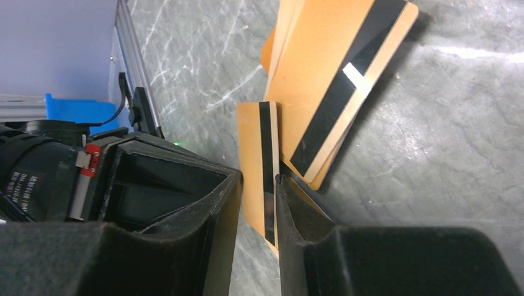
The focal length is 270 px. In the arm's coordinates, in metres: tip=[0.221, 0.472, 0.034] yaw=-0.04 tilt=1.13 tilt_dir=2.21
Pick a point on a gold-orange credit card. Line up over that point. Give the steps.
Gold-orange credit card: pixel (346, 36)
Spot straight below the gripper: (270, 178)
Error right in the picture ≈ 0.050 m
Error up in the picture ≈ 0.067 m
Picture right, in the arm's axes = (cos(yaw), sin(yaw)) = (cos(-0.04), sin(-0.04)) = (0.999, -0.040)
Picture up, in the arm's axes = (-sin(yaw), cos(yaw)) = (0.040, 0.999)
Move = error right × picture right + error up × picture up = 0.050 × (0.999, -0.040) + 0.067 × (0.040, 0.999) = (0.053, 0.065) m
Goal = tip + move = (0.221, 0.472) + (0.053, 0.065) = (0.274, 0.537) m
Length of the move = √(0.053² + 0.065²) = 0.084 m
Lined up before the move (within 0.02 m)? 0.084 ≥ 0.02, so no
